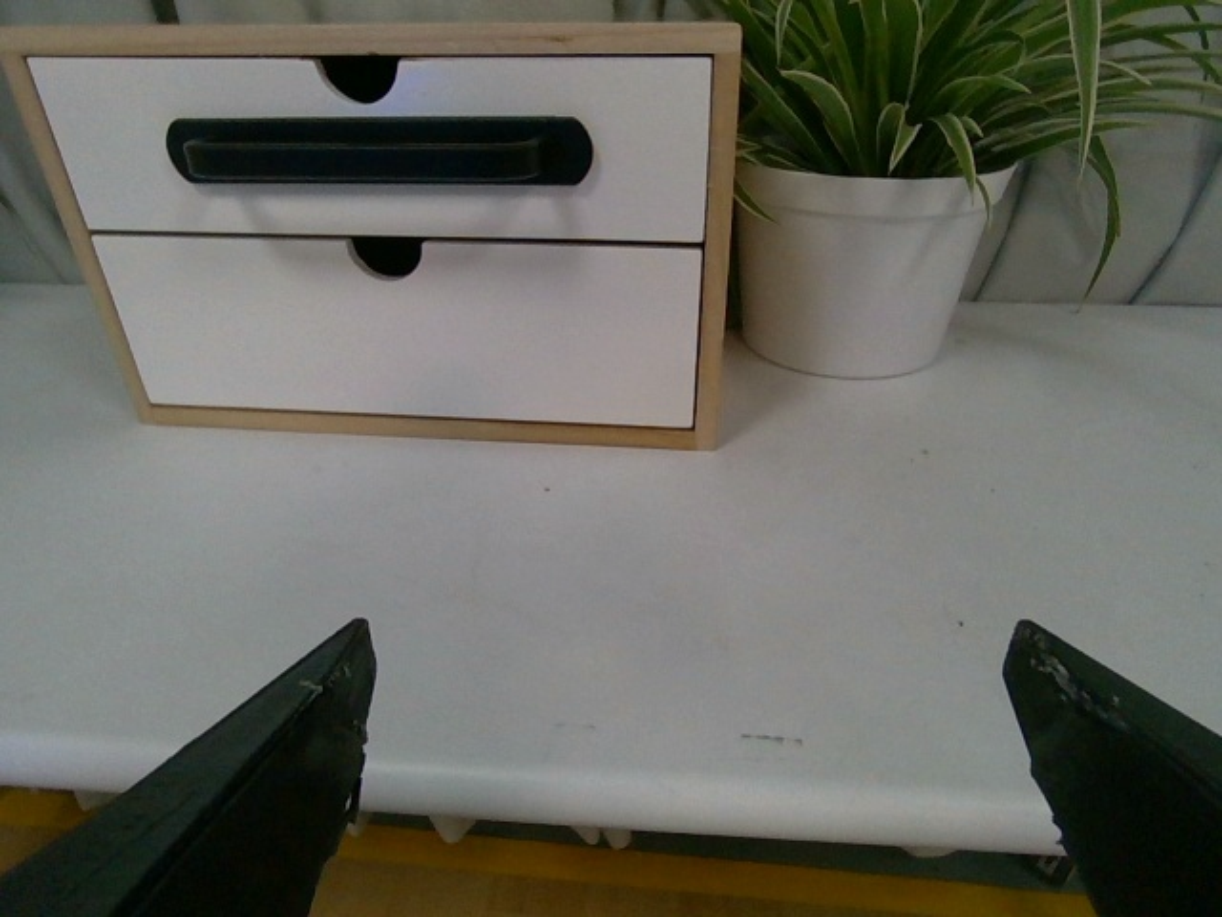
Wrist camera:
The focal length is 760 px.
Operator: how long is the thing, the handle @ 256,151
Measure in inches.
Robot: 7.9in
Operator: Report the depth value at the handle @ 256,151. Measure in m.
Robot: 0.335m
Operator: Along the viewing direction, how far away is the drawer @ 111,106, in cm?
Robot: 35.7cm
